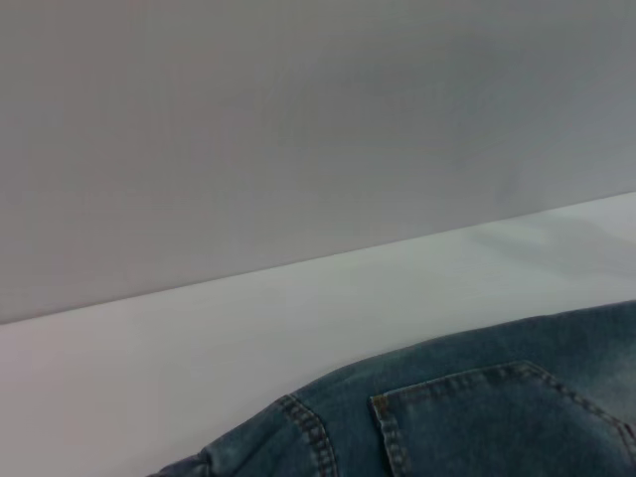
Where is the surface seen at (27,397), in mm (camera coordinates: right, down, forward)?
(-162, 89, 350)

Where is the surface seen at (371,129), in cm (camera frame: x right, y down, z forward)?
(3.9, -7.4, 40.2)

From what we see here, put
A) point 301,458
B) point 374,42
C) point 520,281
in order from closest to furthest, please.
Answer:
point 301,458 < point 374,42 < point 520,281

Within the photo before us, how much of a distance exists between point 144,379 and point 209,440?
0.062 metres

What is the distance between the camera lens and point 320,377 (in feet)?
1.185

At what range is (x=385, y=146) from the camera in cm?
41.4

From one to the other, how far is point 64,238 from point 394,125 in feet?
0.730

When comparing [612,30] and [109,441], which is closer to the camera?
[109,441]

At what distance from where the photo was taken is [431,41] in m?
0.380

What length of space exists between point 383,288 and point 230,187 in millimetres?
129

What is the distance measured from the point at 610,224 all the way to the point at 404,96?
22.0 centimetres

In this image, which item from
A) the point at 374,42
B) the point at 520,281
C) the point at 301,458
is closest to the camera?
the point at 301,458

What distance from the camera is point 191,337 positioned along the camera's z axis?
388mm

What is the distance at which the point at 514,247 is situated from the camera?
1.531 feet

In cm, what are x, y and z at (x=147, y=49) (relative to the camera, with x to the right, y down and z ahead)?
(-8.7, -10.2, 32.3)

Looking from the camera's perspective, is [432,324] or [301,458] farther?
[432,324]

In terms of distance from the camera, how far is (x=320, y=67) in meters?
0.364

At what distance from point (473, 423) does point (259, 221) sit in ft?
0.615

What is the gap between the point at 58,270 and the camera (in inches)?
15.14

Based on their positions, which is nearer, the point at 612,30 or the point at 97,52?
the point at 97,52

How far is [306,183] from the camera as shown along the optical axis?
1.341ft

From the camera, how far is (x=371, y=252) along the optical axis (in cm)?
46.0

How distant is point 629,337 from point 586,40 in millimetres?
204
